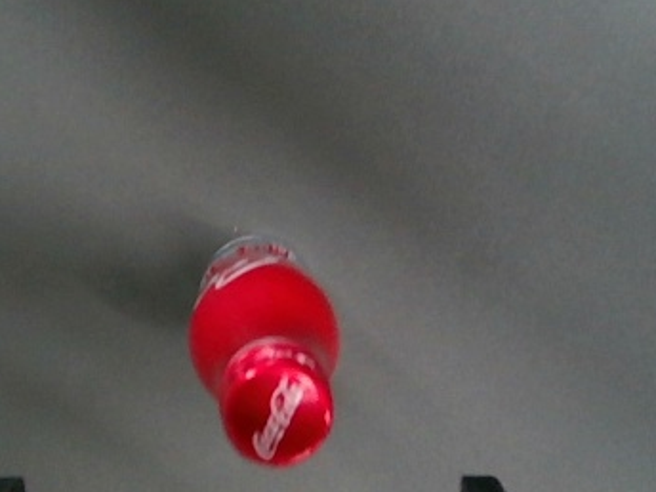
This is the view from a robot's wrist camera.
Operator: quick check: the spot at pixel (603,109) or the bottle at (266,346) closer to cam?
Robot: the bottle at (266,346)
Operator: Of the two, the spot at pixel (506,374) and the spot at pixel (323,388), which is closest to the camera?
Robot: the spot at pixel (323,388)
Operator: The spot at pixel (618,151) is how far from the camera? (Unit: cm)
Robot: 37.0 cm
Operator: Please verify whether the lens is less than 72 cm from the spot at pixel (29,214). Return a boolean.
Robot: true
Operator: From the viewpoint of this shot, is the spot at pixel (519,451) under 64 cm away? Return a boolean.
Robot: true
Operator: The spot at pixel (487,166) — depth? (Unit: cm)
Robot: 36.0 cm
